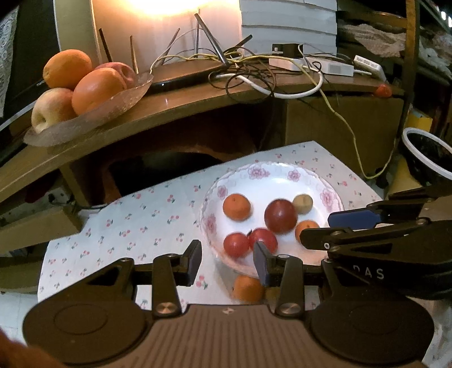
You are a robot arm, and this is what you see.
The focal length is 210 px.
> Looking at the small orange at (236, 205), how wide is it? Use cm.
3.6 cm
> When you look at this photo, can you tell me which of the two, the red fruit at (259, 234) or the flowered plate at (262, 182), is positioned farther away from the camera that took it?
the flowered plate
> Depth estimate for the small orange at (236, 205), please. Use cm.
26.2 cm
